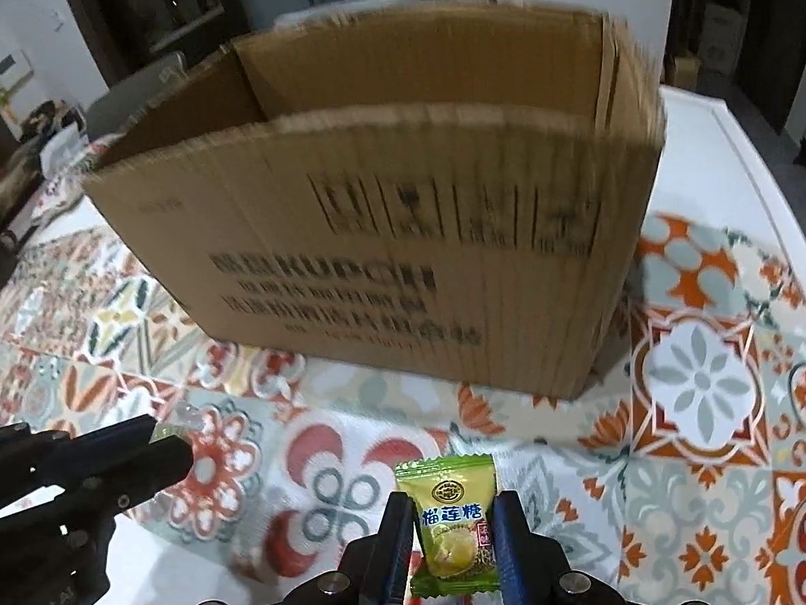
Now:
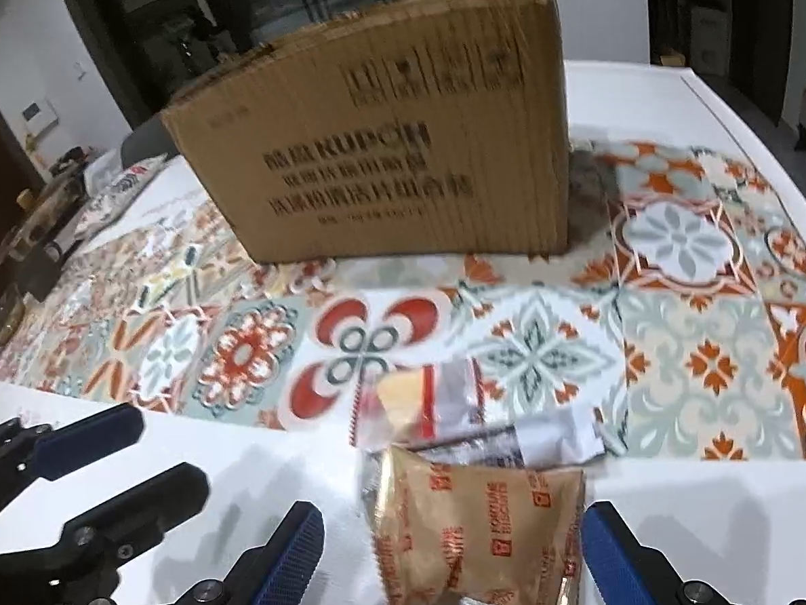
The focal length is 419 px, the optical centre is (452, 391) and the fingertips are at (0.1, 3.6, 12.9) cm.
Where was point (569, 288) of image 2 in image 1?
[575, 452]
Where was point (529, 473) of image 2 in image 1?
out of view
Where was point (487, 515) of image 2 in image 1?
out of view
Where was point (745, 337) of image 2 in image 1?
[744, 520]
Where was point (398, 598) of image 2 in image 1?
out of view
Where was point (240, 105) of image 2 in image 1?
[171, 196]
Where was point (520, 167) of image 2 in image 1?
[550, 335]
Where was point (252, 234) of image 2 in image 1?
[203, 316]
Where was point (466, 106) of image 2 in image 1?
[494, 262]
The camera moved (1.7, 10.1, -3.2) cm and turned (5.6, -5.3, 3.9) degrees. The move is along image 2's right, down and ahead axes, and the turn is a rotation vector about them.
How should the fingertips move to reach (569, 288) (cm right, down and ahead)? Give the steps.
Match in image 1: (575, 452)
Lens distortion: small
Without the rotation = (575, 452) rotated by (-5.6, 5.3, -3.9) degrees = (627, 487)
Disparity in y = 487 - 288 = 199 px
Pixels from centre = 487 - 391 = 96 px
Depth = (focal length · move down - pixels from centre · move ahead) / disparity = (419 · 10.1 - 96 · (-3.2)) / 199 = (4231.9 - (-307.2)) / 199 = 4539.1 / 199 = 22.8 cm
Right of the camera ≈ 6.7 cm
Down from the camera ≈ -5.9 cm
From the fingertips = (right, down, depth) - fingertips = (6.7, -5.9, 22.8) - (0.1, 3.6, 12.9) = (6.6, -9.5, 9.9) cm
Between the fingers? no
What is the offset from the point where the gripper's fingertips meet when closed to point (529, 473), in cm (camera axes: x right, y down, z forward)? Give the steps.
Match in image 1: out of view, so can't triangulate
Depth ≈ 15.2 cm
Right of the camera = (x - centre x) · depth / focal length = (529 - 452) · 15.2 / 419 = 2.8 cm
Down from the camera = (y - centre y) · depth / focal length = (473 - 391) · 15.2 / 419 = 3.0 cm
From the fingertips = (right, down, depth) - fingertips = (2.8, 3.0, 15.2) - (0.1, 3.6, 12.9) = (2.7, -0.6, 2.3) cm
Between the fingers? no
